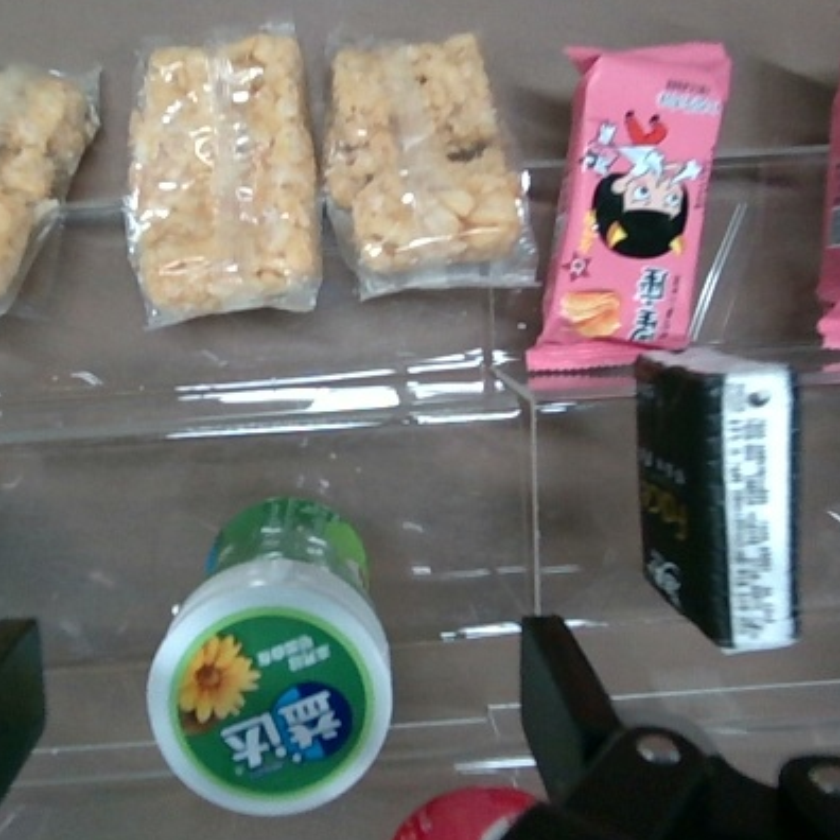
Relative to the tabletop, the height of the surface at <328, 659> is 0.170 m.
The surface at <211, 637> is 0.170 m above the tabletop.
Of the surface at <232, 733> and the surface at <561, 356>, the surface at <232, 733> is higher.
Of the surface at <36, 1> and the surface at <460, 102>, the surface at <36, 1> is lower.
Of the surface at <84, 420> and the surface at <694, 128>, the surface at <694, 128> is higher.
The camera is 0.347 m above the tabletop.
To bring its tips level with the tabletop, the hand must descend 0.195 m.
